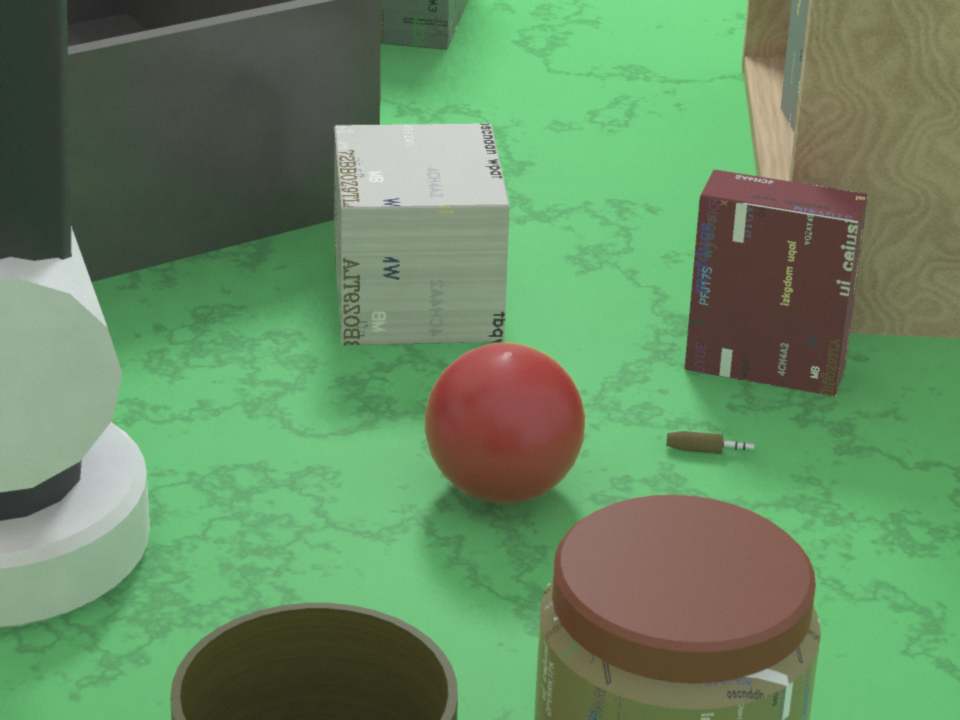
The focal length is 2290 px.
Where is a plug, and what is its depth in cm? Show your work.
Position in the image: (704, 442)
Endpoints: (667, 439), (754, 447)
Size in the image = √((754 - 667)² + (447 - 439)²) = 87 px
Physical size ≈ 3.8 cm
Distance = focal length × physical size / size in the image = 2290 × 3.8 / 87 = 100.0 cm
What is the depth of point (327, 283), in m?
1.116
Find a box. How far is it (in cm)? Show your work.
Position in the image: (420, 234)
Endpoints: (335, 235), (508, 233)
Size in the image = √((508 - 335)² + (235 - 233)²) = 173 px
Physical size ≈ 7.9 cm
Distance = focal length × physical size / size in the image = 2290 × 7.9 / 173 = 104.6 cm
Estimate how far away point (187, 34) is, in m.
1.075
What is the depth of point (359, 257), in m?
1.041
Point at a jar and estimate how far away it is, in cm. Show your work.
Position in the image: (677, 616)
Endpoints: (540, 607), (813, 607)
Size in the image = 813 - 540 = 273 px
Physical size ≈ 8.2 cm
Distance = focal length × physical size / size in the image = 2290 × 8.2 / 273 = 68.8 cm
